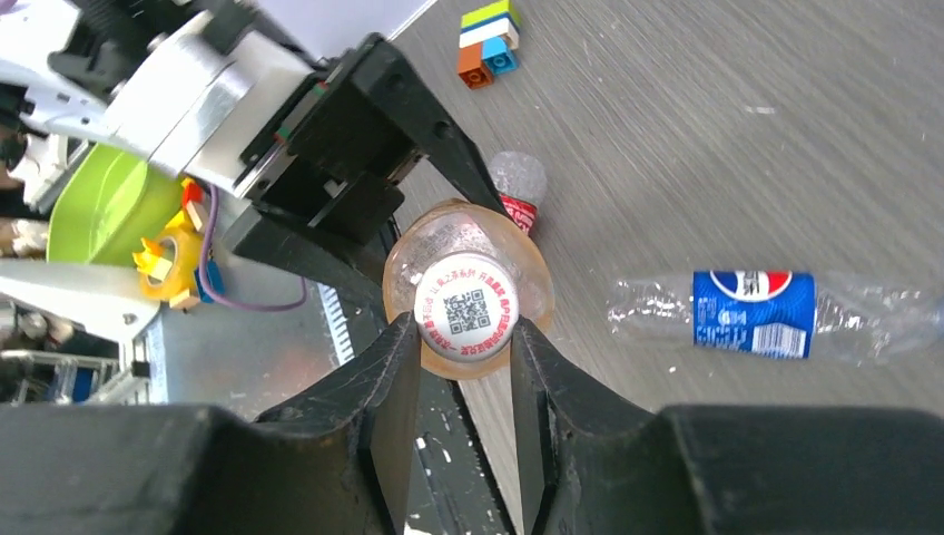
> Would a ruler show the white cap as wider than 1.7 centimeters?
yes
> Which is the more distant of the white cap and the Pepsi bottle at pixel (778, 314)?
the Pepsi bottle
